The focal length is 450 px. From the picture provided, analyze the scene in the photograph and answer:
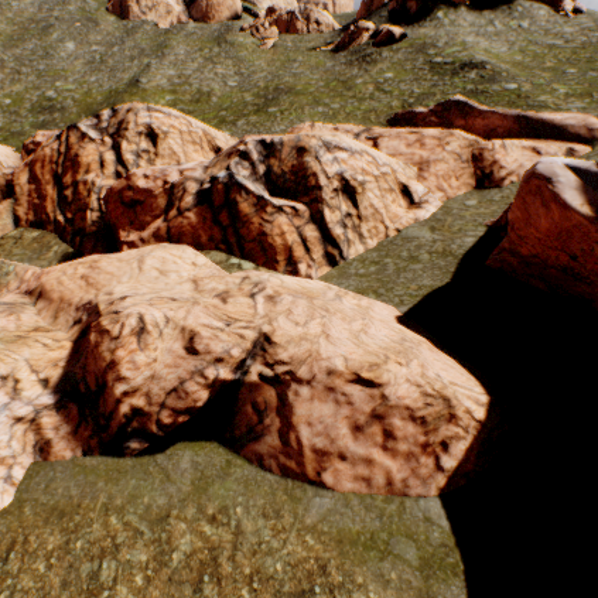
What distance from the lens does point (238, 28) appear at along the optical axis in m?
76.0

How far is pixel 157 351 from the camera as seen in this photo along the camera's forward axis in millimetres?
15699

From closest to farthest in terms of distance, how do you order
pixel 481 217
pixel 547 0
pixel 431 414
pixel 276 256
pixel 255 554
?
1. pixel 255 554
2. pixel 431 414
3. pixel 276 256
4. pixel 481 217
5. pixel 547 0

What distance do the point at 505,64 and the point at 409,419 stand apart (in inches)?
1935

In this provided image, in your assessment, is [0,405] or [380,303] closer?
[0,405]

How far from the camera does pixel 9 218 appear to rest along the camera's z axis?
33.7 meters

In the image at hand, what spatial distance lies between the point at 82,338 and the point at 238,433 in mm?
7849

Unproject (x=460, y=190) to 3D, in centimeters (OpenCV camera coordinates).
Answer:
(1034, -696, 2997)

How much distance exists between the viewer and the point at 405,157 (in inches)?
1245

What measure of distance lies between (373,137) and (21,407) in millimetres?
28669

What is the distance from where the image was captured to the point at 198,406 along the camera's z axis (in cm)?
1490

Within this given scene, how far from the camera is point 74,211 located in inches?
1226

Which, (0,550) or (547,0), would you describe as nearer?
(0,550)

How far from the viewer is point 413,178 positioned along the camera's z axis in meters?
29.8

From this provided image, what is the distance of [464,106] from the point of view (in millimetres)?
36464

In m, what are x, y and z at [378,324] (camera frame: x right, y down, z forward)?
(3.04, 1.02, 17.63)

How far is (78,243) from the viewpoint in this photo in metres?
29.7

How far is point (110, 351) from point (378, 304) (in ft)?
37.0

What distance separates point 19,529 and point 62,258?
1970cm

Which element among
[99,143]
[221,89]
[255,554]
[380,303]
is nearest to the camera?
[255,554]

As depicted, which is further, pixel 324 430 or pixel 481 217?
pixel 481 217

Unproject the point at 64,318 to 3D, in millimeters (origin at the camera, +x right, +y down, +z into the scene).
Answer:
(-10585, 918, 19956)

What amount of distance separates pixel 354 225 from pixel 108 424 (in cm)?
1655
